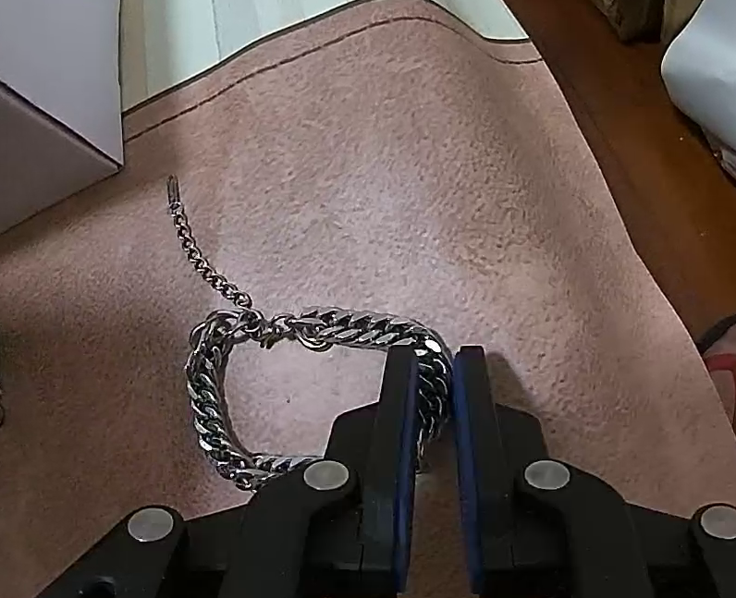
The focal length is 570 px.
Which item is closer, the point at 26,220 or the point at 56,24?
the point at 56,24

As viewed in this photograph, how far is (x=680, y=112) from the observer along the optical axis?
537 mm

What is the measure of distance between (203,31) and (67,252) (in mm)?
85

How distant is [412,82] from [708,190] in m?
0.51

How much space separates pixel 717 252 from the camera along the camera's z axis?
0.50m

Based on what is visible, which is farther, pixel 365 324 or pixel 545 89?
pixel 545 89

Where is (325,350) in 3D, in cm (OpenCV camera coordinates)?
(-1.1, 1.3, 14.0)

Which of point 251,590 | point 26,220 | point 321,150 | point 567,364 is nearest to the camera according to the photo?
point 251,590

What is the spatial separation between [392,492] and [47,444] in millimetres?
133

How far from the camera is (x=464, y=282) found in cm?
13.4

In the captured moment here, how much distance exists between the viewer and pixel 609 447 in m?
0.12

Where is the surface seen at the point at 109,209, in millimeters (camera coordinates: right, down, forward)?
(-82, -26, 165)

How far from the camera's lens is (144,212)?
0.16 m

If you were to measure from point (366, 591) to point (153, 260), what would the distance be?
0.389 feet

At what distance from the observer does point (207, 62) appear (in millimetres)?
166

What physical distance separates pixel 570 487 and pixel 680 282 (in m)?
0.52

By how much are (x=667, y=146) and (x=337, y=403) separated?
21.54 inches

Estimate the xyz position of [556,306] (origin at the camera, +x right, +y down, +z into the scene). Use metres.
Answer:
(0.044, 0.002, 0.131)

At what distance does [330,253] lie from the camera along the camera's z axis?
14.4 centimetres

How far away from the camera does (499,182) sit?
0.14 m

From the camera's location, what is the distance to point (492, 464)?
83 mm

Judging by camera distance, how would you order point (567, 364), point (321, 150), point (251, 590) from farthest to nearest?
1. point (321, 150)
2. point (567, 364)
3. point (251, 590)
